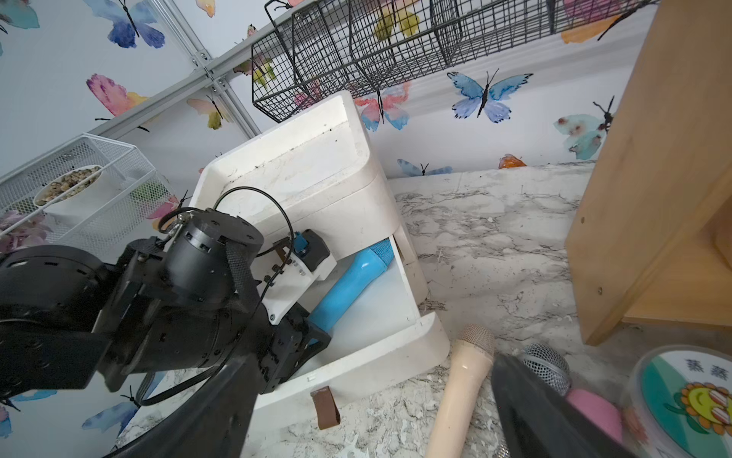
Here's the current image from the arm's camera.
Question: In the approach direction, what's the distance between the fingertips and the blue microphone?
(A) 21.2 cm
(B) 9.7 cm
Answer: A

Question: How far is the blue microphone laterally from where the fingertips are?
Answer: 0.4 cm right

